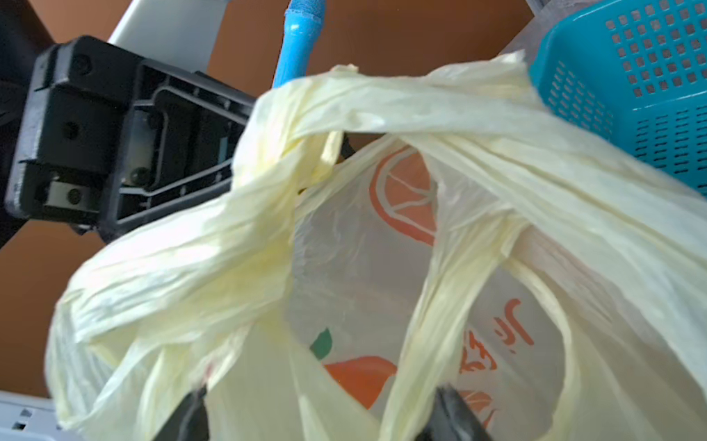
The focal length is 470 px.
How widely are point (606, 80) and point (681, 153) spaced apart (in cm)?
9.6

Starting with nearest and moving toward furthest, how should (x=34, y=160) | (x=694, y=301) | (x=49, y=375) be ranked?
(x=694, y=301) → (x=49, y=375) → (x=34, y=160)

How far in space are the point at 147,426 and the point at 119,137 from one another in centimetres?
11.9

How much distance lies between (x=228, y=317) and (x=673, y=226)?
9.0cm

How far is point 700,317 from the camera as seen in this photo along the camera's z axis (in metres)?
0.092

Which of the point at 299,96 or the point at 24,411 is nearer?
the point at 299,96

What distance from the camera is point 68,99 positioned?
172mm

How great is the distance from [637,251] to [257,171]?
0.075 metres

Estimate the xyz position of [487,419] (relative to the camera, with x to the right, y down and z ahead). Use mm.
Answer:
(46, 64, 179)

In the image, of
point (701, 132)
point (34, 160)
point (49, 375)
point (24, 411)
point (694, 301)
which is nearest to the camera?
point (694, 301)

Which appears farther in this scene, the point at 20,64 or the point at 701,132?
the point at 701,132

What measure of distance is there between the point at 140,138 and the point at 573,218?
0.527 ft

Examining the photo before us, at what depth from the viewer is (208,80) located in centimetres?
18.0

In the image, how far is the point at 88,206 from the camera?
186mm

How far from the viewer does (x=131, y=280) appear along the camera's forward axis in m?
0.102

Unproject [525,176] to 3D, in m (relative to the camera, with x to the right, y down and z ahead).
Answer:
(0.034, -0.009, 0.096)

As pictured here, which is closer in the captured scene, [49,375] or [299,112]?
[299,112]

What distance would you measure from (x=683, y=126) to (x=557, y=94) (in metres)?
0.109

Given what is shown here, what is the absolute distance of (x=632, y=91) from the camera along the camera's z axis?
0.465 m

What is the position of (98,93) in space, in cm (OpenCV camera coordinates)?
(-10.2, -4.7, 17.5)

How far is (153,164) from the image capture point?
188mm

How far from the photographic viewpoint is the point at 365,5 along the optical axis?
683 mm

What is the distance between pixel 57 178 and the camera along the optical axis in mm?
177
